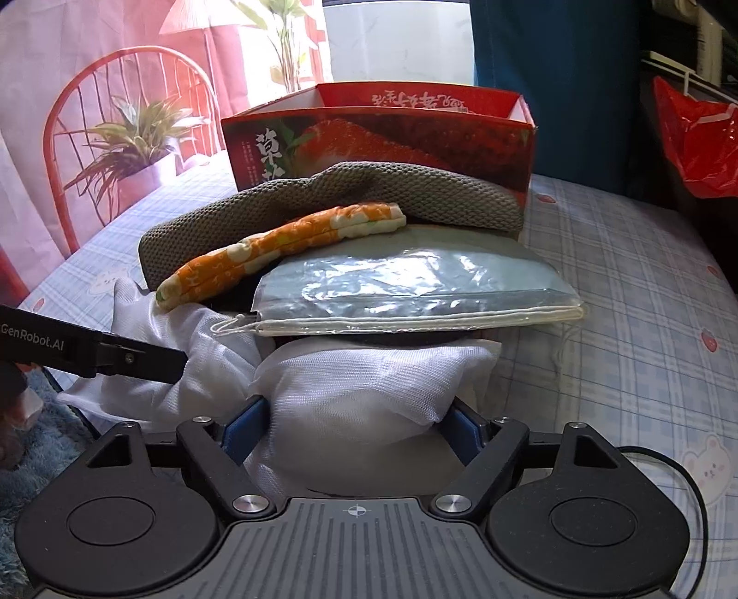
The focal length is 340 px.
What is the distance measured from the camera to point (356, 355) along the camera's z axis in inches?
5.05

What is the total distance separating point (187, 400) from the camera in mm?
150

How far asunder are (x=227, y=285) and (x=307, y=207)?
0.252ft

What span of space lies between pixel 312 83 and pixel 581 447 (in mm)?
1107

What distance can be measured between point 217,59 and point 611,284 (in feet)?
2.735

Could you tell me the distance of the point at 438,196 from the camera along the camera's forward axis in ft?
0.688

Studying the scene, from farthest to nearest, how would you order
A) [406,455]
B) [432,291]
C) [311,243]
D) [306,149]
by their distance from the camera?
[306,149]
[311,243]
[432,291]
[406,455]

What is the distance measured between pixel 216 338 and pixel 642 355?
0.301 meters

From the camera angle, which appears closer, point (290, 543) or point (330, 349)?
point (290, 543)

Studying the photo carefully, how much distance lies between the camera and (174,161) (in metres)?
0.586

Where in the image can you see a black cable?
(696, 489)

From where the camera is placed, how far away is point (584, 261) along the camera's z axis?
0.934ft

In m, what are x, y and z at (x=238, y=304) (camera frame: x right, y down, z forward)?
(-0.072, -0.011, 0.210)

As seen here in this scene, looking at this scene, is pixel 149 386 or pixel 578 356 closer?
pixel 149 386

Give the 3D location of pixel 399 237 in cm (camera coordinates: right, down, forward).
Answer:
(2.9, -5.1, 20.3)

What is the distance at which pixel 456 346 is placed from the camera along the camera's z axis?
0.132 metres

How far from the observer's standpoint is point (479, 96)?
36.5cm

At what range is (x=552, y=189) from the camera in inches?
15.92
